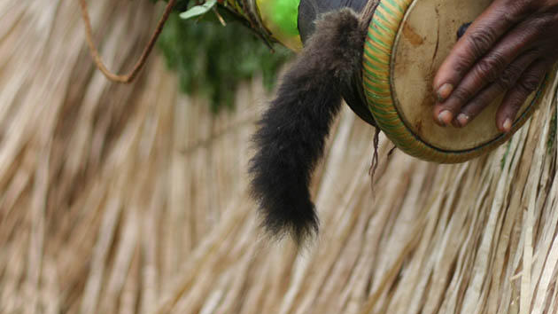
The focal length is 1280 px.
How long is it, the black fur tassel at (304, 123)?
=> 6.2 inches
Set the gripper width for the black fur tassel at (304, 123): how wide is it?
=> 1.8 inches
